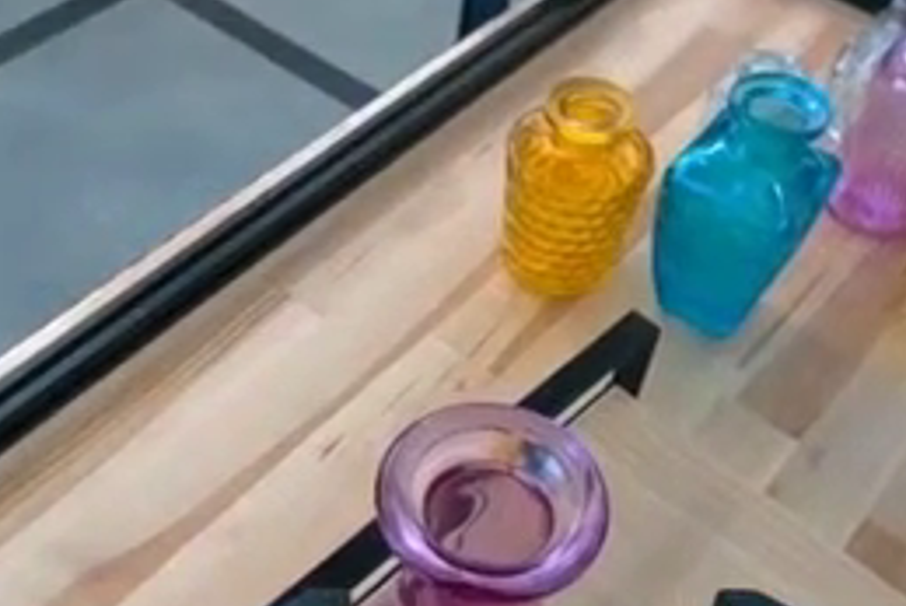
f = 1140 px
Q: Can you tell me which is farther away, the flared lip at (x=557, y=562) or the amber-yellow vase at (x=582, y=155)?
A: It would be the amber-yellow vase.
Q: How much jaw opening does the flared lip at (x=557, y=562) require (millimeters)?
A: Maybe 35 millimeters.
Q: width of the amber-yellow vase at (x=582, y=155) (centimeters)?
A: I'd put it at 6.6 centimeters.
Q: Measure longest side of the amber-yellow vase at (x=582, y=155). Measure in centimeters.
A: Around 10.8 centimeters long.
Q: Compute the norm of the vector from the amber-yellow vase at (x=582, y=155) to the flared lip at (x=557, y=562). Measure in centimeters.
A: roughly 40.2 centimeters
